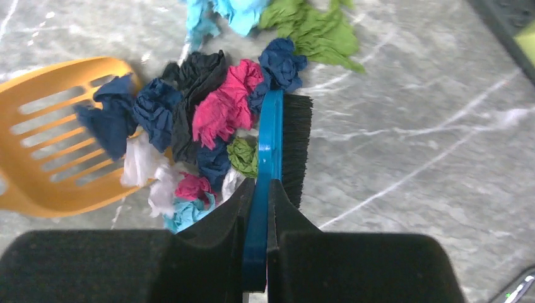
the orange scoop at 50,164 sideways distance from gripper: Left by 0.174 m
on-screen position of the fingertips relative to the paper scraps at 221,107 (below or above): Below
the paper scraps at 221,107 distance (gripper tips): 0.069 m
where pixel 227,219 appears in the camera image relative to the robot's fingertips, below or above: Below
